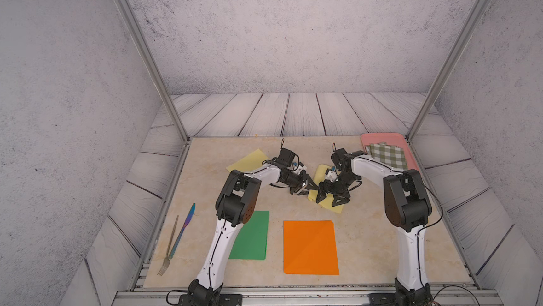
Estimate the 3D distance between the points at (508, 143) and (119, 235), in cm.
125.8
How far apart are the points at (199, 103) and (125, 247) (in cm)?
64.9
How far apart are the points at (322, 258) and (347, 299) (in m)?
0.144
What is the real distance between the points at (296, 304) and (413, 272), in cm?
37.2
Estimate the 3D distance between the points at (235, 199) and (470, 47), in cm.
98.0
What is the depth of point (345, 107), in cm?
113.9
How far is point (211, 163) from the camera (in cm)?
113.9
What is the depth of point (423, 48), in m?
0.930
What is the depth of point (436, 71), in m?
0.999
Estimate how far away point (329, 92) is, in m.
1.078
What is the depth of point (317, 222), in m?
0.940
